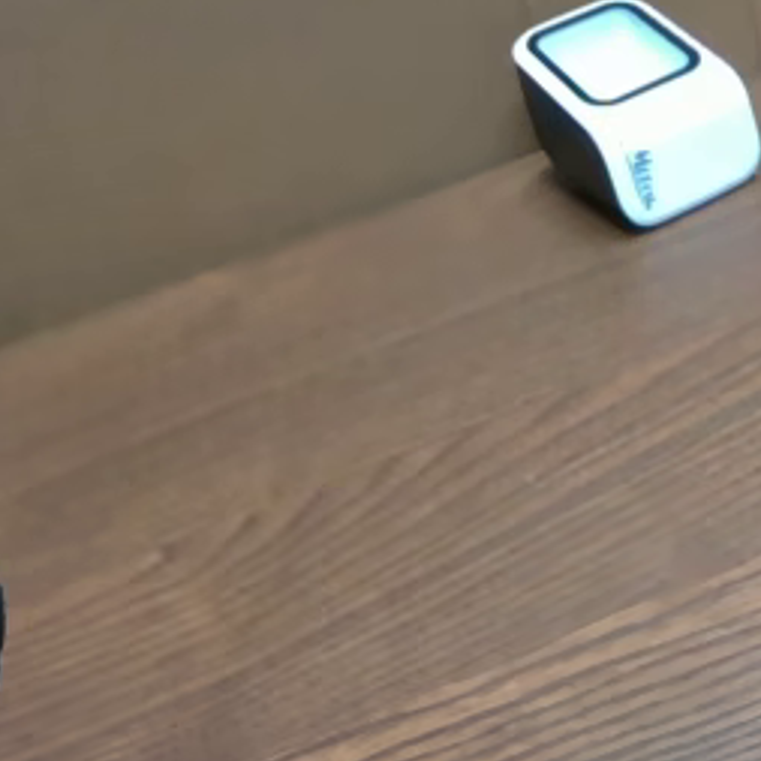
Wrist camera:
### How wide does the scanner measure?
11.0 cm

